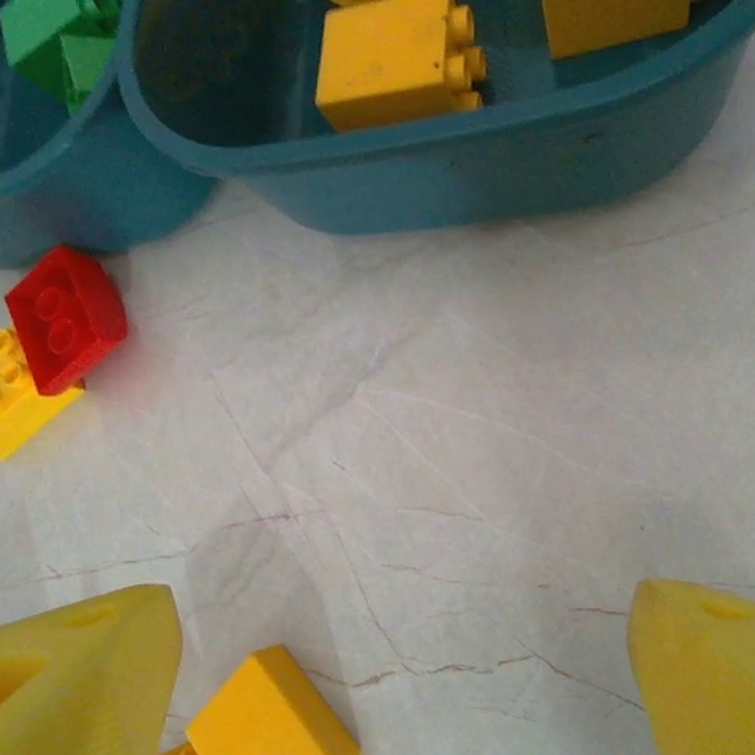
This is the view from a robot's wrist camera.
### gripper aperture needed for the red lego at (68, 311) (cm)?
about 4.1 centimeters

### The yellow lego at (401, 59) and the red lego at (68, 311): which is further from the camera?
the red lego

